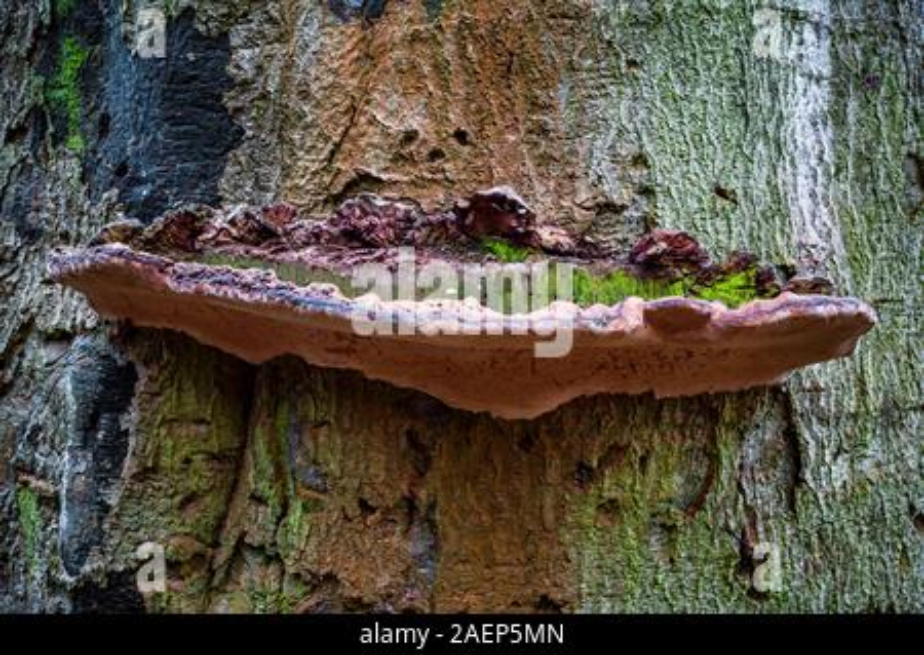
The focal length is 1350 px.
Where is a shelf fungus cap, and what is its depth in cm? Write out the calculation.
Position in the image: (481, 331)
Opposite edges: (50, 270), (851, 350)
Span in pixels = √((851 − 50)² + (350 − 270)²) = 805 px
Actual span ≈ 30.0 cm
Depth = focal length × actual span ÷ span in pixels = 1350 × 30.0 ÷ 805 = 50.3 cm
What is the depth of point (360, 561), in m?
0.544
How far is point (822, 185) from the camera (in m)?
0.602
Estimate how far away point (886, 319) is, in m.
0.608
